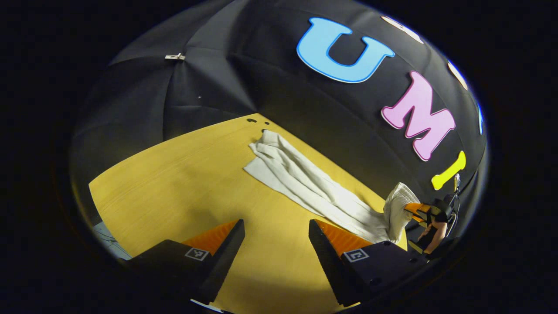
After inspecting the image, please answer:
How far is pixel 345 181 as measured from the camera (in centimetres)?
55.4

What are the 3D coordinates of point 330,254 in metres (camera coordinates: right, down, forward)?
(0.038, 0.080, 0.075)

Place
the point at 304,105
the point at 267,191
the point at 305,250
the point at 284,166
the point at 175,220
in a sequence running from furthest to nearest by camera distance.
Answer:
1. the point at 304,105
2. the point at 284,166
3. the point at 267,191
4. the point at 305,250
5. the point at 175,220

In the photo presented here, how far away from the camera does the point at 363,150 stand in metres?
0.536

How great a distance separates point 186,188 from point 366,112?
60.9 centimetres

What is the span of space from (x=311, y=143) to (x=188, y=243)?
64.6 centimetres

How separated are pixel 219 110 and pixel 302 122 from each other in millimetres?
427

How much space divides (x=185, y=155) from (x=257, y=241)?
267 millimetres

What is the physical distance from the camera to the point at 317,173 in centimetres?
40.8

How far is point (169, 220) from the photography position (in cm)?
15.8

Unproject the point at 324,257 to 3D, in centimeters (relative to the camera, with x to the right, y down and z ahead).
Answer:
(3.7, 9.2, 8.3)

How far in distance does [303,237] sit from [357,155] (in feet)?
1.589

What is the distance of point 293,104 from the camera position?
54.9 cm

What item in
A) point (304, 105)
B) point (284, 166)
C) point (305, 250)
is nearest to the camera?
point (305, 250)

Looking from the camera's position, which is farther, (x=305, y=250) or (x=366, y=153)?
(x=366, y=153)

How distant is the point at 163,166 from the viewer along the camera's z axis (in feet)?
0.734

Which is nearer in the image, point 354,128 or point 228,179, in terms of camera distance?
point 228,179

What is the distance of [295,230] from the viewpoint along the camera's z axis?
10.44 inches

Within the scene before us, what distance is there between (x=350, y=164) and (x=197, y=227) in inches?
26.04

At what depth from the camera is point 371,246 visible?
0.063m

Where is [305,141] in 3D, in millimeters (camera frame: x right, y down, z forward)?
(131, -98, 663)

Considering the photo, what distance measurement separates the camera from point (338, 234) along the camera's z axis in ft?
0.330

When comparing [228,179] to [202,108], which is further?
[202,108]
